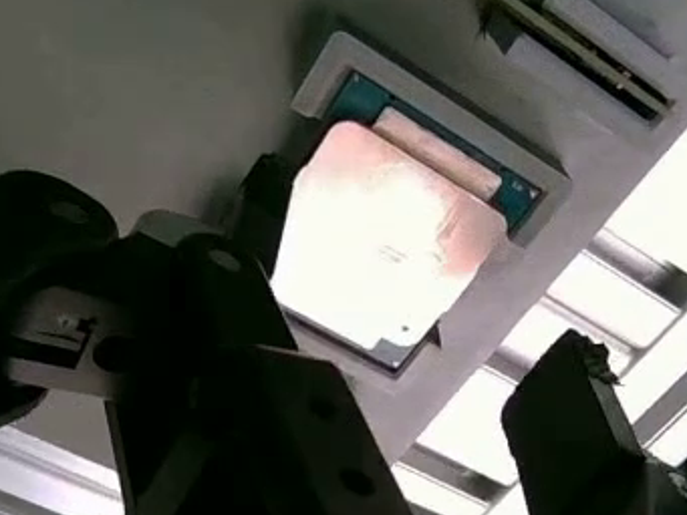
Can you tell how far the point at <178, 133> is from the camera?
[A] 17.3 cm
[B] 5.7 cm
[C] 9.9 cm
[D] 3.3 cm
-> A
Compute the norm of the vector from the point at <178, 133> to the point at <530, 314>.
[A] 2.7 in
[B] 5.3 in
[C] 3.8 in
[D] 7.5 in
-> C
